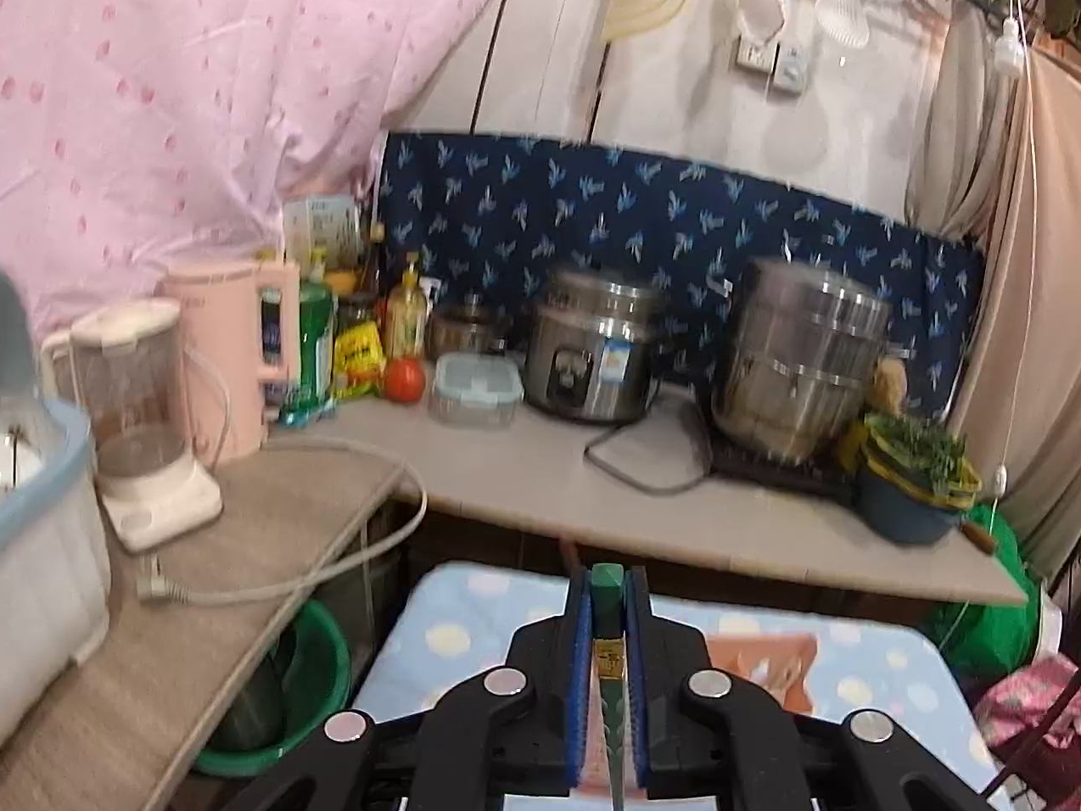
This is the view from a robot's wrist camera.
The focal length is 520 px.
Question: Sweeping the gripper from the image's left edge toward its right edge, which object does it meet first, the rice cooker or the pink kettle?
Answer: the pink kettle

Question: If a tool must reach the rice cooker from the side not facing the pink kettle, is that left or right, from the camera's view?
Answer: right

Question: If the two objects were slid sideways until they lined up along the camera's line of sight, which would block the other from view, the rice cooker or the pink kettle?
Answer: the pink kettle

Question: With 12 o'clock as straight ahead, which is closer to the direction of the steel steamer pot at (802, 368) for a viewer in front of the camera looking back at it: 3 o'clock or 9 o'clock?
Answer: 9 o'clock

